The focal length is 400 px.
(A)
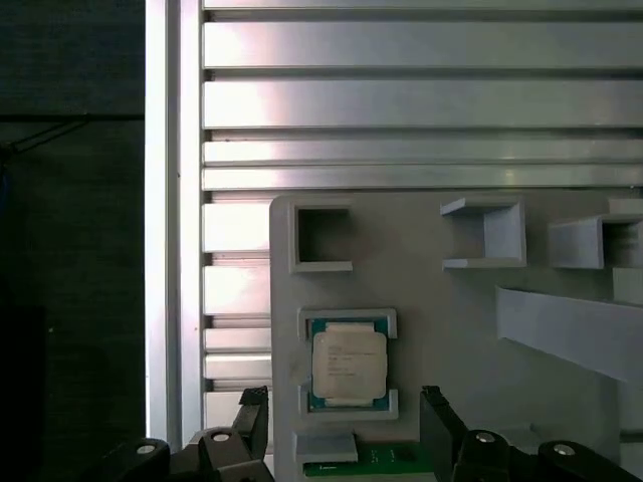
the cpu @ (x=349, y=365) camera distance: 9.1in.
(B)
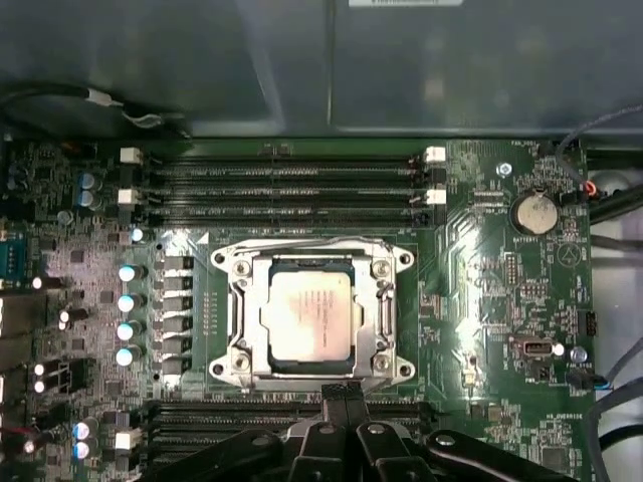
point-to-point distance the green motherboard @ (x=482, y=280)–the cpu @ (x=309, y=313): 3.5in.
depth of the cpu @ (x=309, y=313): 7.6in.
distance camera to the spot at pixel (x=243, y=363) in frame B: 7.7in.
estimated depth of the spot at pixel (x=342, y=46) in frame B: 5.0in.
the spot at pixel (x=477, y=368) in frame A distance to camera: 9.8in.
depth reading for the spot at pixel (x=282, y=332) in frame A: 9.7in.
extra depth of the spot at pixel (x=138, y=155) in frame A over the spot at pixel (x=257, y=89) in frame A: 33.5in.
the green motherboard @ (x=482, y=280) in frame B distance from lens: 8.0in.
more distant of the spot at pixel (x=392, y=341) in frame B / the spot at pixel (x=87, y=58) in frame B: The spot at pixel (x=392, y=341) in frame B.
